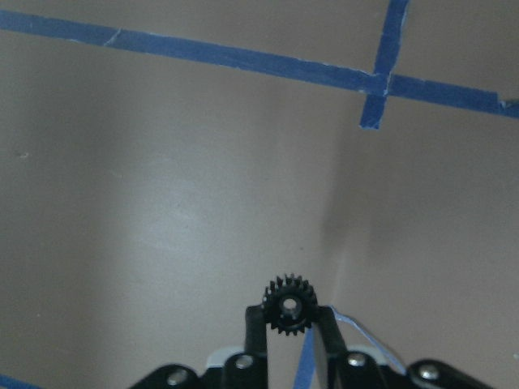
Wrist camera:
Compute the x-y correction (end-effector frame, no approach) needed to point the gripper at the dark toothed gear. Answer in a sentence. The planar move that aligns the end effector with the dark toothed gear is 1 mm to the right and 6 mm up.
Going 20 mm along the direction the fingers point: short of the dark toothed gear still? no
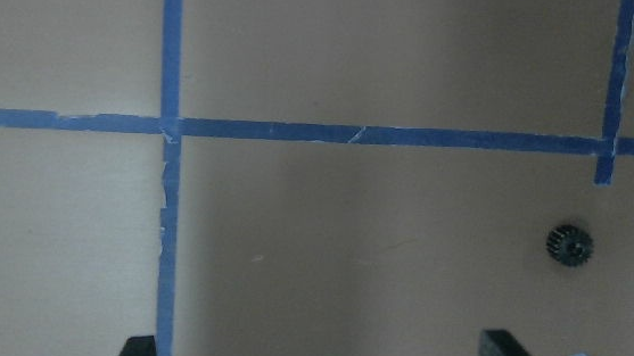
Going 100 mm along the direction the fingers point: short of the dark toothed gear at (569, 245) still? yes
